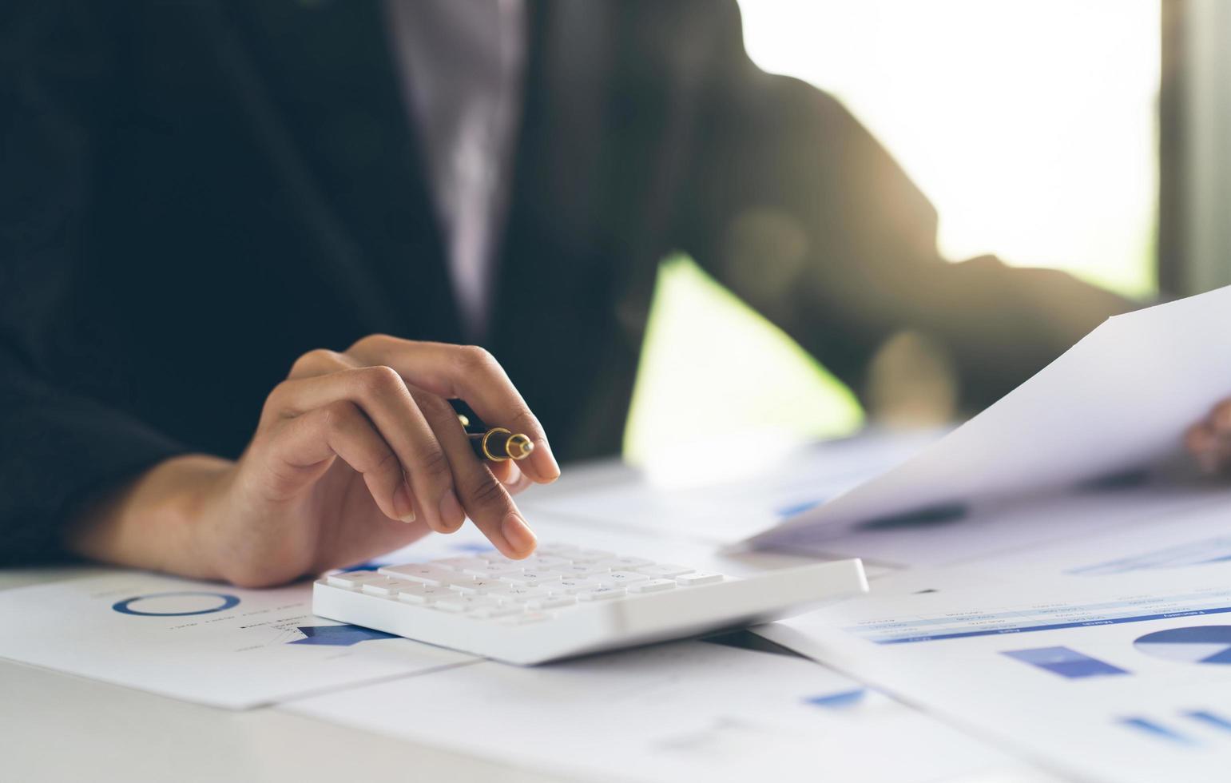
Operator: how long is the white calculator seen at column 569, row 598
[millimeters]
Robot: 174 mm.
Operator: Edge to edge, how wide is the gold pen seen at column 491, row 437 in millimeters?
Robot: 13 mm.
